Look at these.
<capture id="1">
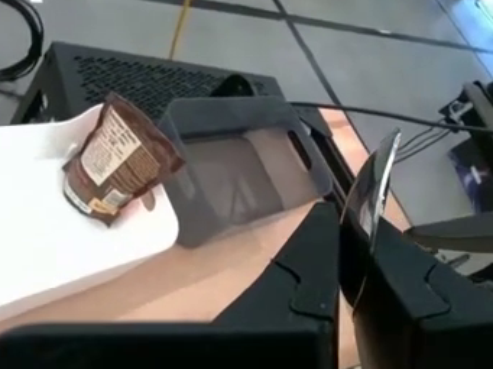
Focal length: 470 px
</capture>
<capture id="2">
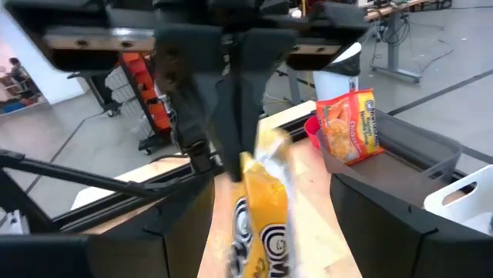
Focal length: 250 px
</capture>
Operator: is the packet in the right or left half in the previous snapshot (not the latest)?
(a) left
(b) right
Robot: (a) left
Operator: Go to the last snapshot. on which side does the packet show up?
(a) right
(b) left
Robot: (a) right
